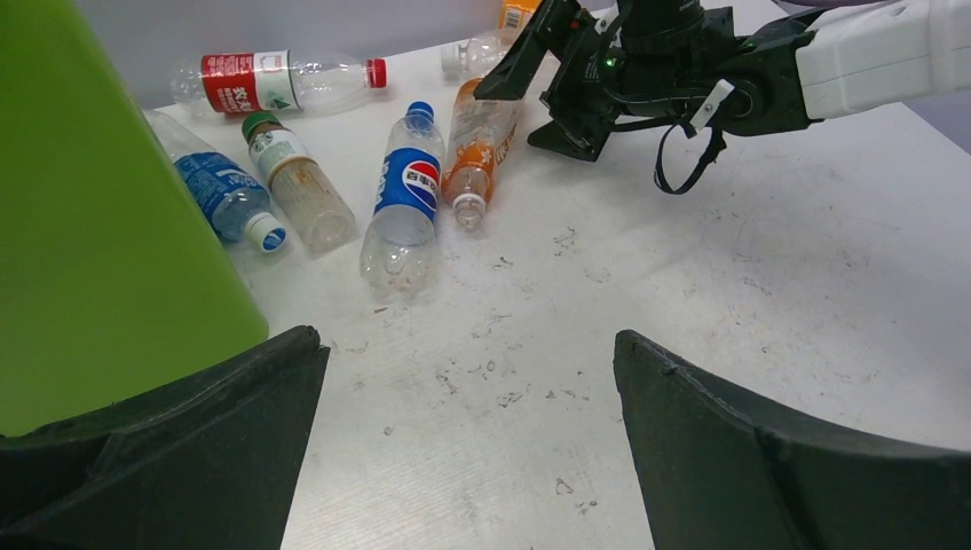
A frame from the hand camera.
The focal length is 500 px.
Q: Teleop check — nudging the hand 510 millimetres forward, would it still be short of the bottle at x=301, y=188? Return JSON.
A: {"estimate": false}
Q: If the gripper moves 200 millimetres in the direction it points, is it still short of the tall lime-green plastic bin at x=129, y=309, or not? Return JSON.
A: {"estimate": false}
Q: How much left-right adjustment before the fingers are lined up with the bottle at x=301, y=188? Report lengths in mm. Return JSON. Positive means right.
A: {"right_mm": -164}
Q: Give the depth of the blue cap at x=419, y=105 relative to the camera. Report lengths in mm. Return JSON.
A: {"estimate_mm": 541}
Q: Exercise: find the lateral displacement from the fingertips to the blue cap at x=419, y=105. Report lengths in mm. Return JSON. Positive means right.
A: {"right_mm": -69}
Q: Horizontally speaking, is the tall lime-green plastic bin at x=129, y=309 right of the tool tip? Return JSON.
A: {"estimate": false}
